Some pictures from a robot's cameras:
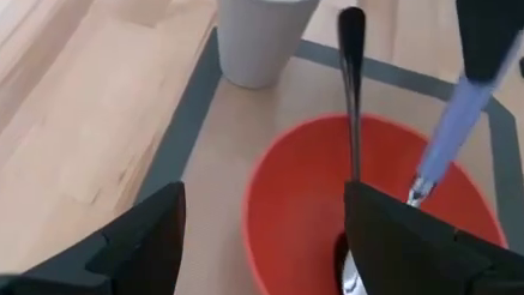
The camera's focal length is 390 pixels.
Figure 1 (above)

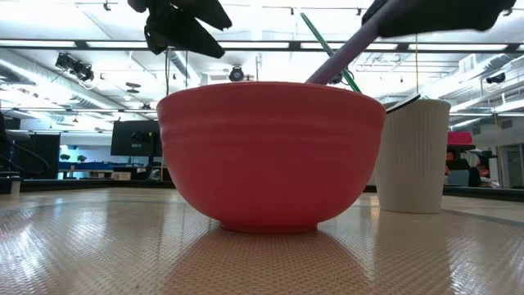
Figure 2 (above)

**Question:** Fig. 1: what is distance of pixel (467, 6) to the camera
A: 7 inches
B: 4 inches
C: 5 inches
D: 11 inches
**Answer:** A: 7 inches

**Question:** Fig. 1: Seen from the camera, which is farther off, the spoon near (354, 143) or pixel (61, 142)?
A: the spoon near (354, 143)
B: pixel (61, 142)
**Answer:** B: pixel (61, 142)

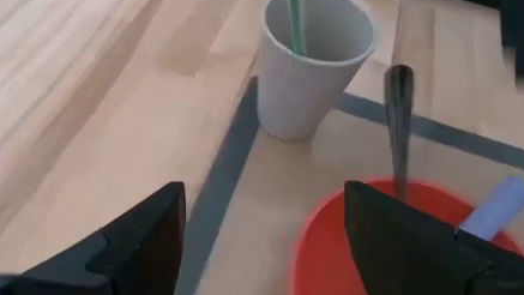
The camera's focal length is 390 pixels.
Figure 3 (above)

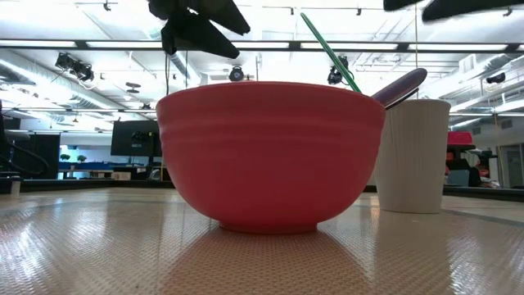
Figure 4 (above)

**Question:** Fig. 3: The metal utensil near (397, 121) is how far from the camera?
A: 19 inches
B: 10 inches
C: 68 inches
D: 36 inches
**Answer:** B: 10 inches

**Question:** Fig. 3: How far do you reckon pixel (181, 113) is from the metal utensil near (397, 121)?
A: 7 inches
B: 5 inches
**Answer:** A: 7 inches

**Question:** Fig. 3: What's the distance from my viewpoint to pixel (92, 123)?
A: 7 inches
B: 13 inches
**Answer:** B: 13 inches

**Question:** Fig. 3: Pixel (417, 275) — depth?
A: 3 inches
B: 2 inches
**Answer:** A: 3 inches

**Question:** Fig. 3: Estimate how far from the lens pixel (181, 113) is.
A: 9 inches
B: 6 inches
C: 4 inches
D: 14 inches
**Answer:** D: 14 inches

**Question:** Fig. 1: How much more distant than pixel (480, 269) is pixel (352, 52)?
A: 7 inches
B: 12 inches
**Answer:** A: 7 inches

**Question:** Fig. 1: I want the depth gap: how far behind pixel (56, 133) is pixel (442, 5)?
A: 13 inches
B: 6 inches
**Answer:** B: 6 inches

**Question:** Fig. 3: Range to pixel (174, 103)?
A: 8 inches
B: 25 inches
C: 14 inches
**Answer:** C: 14 inches

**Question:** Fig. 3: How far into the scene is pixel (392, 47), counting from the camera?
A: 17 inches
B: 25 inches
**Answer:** A: 17 inches

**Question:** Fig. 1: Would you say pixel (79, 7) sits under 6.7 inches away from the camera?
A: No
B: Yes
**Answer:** A: No

